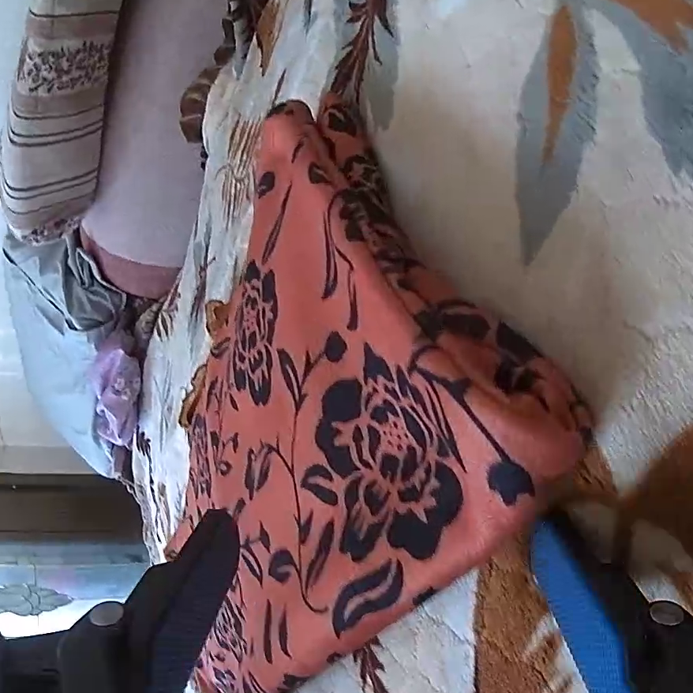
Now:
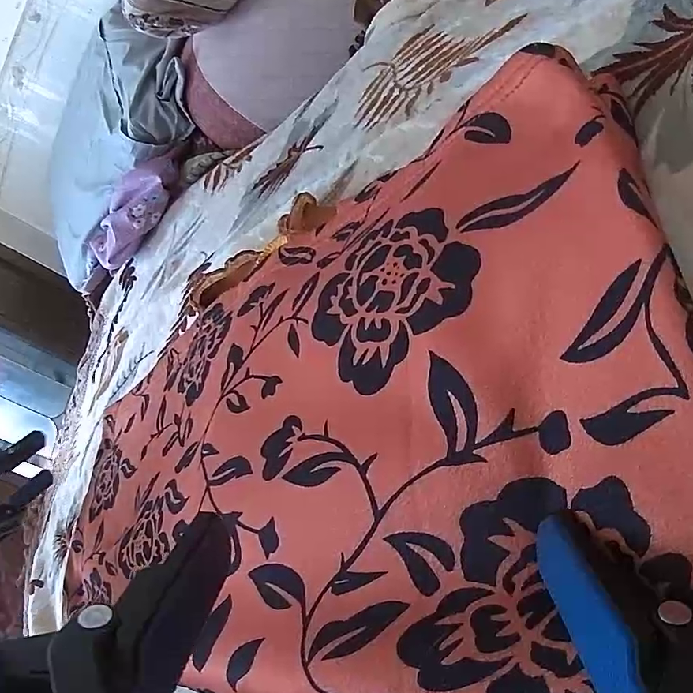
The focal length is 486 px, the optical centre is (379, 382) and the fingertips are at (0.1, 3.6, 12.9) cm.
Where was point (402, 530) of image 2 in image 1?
[302, 473]
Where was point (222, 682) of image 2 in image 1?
[285, 659]
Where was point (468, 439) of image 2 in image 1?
[298, 387]
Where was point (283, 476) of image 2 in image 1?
[256, 490]
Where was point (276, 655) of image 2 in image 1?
[293, 609]
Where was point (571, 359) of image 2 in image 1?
[326, 296]
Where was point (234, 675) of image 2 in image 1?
[285, 646]
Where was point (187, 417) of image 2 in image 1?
[211, 505]
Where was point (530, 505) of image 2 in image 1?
[347, 401]
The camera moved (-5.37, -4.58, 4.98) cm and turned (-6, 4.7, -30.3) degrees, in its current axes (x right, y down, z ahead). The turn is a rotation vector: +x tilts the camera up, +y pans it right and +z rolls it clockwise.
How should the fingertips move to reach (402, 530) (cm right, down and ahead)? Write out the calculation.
Match in image 1: (302, 473)
Lens distortion: small
With the camera's turn undone = (302, 473) rotated by (6, -4.7, 30.3) degrees = (240, 363)
Disparity in y = 363 − 530 = -167 px
Pixels from centre = 363 − 382 = -19 px
Depth = (focal length × move down − pixels from centre × move ahead) ÷ disparity = (486 × (-4.58) − (-19) × 4.98) ÷ (-167) = (-2225.88 − (-94.62)) ÷ (-167) = -2131.26 ÷ (-167) = 12.8 cm
Right of the camera = (x − centre x) × depth ÷ focal length = (402 − 379) × 12.8 ÷ 486 = 0.6 cm
Down from the camera = (y − centre y) × depth ÷ focal length = (530 − 382) × 12.8 ÷ 486 = 3.9 cm
Offset = (right, down, depth) − fingertips = (0.6, 3.9, 12.8) − (0.1, 3.6, 12.9) = (0.5, 0.3, -0.1) cm
Would the fingertips close on that exact spot? yes
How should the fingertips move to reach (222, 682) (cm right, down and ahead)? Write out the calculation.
Match in image 1: (285, 659)
Lens distortion: too large to triangulate
Depth by eye ≈ 14.4 cm
Right of the camera ≈ -5.7 cm
Down from the camera ≈ 10.8 cm
Offset = (right, down, depth) − fingertips = (-5.7, 10.8, 14.4) − (0.1, 3.6, 12.9) = (-5.8, 7.2, 1.5) cm
Would the fingertips close on that exact spot? no
